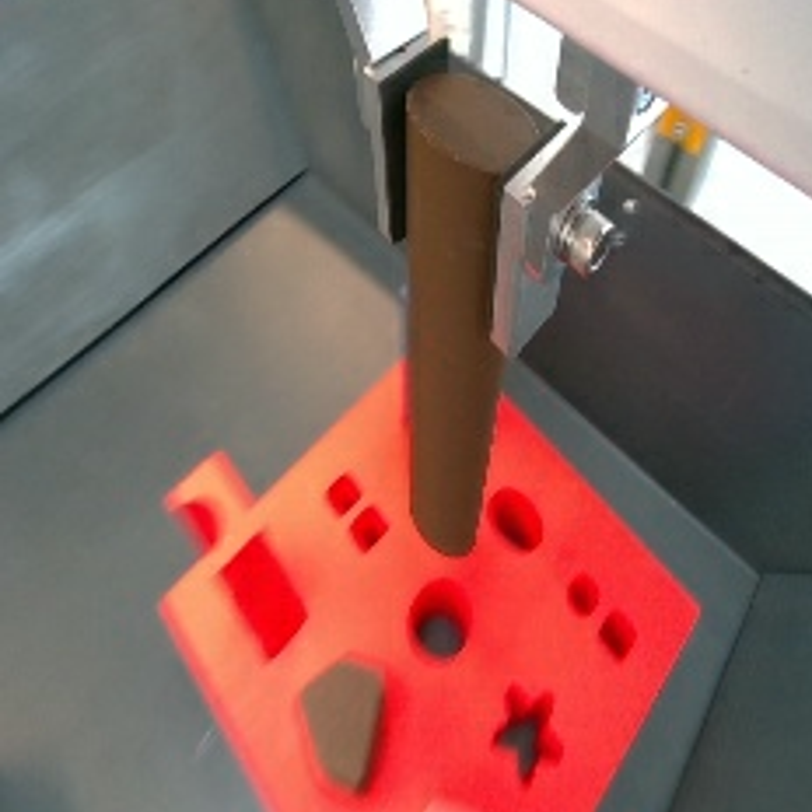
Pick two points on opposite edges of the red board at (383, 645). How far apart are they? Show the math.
Physical size ≈ 24.9 cm
Edge pixels: (225, 733), (614, 517)
Apparent size = sqrt((614 - 225)^2 + (733 - 517)^2) = 445 px
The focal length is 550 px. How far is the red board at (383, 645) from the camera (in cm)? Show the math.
Distance = focal length * physical size / apparent size = 550 * 24.9 / 445 = 30.8 cm
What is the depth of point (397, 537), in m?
0.344
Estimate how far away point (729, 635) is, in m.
0.373
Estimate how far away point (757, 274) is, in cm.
33.0
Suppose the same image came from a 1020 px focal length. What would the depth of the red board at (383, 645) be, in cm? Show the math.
Distance = focal length * physical size / apparent size = 1020 * 24.9 / 445 = 57.1 cm
